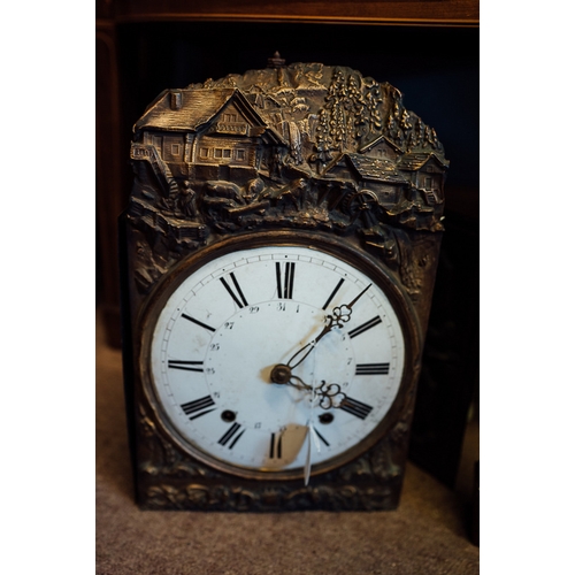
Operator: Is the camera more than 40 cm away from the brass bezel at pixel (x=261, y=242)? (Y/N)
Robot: Y
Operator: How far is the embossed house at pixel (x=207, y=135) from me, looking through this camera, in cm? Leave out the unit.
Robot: 85.2
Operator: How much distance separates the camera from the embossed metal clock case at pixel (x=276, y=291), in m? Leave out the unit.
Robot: 0.887
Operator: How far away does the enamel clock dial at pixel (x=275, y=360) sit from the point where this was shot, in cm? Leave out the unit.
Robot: 90.5
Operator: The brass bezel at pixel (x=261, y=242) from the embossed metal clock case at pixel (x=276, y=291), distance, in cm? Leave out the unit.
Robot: 4.7
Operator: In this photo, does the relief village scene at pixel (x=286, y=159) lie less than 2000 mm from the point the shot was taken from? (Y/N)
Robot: Y
